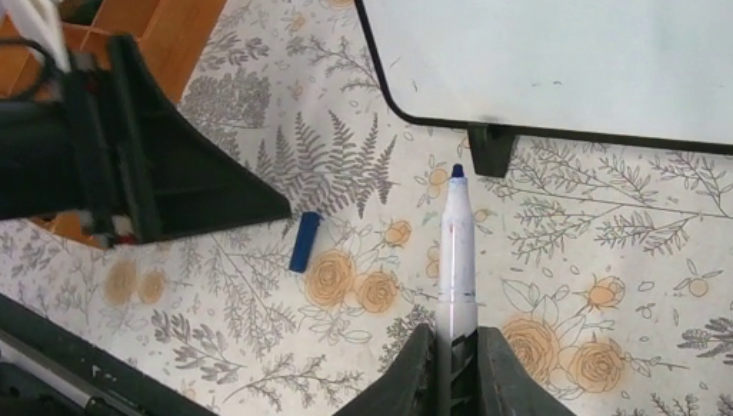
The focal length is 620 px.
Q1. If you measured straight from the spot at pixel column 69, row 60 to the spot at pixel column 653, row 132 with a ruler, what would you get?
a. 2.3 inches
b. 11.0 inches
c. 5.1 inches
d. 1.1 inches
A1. b

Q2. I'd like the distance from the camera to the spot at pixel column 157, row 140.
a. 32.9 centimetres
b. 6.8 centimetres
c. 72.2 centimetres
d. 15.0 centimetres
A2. a

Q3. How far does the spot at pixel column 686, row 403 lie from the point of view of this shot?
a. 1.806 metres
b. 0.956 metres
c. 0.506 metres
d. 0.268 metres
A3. d

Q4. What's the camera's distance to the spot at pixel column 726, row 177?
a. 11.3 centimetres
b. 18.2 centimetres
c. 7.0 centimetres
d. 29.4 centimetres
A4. d

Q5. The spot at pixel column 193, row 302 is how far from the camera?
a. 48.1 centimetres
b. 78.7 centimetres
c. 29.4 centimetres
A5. a

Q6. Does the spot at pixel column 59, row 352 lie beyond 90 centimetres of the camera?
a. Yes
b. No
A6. b

